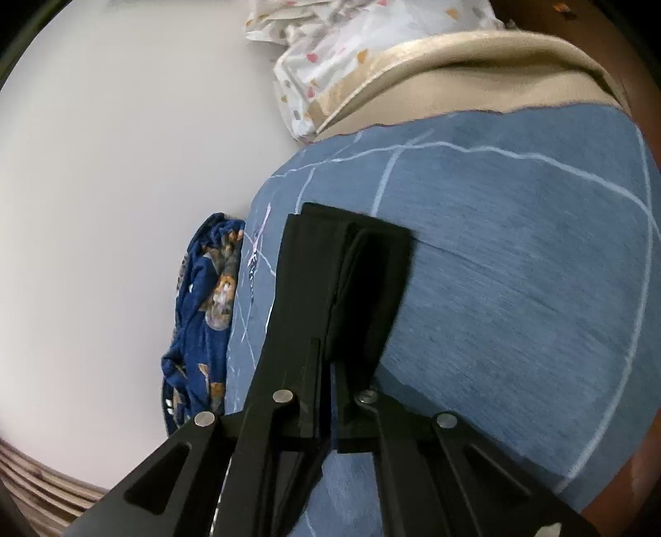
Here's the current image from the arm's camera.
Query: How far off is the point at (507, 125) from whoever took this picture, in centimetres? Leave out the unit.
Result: 7.3
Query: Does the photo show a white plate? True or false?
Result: False.
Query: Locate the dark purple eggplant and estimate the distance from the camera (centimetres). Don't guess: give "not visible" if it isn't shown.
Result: not visible
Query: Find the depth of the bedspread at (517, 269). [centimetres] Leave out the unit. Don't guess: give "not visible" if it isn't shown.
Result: 6.0
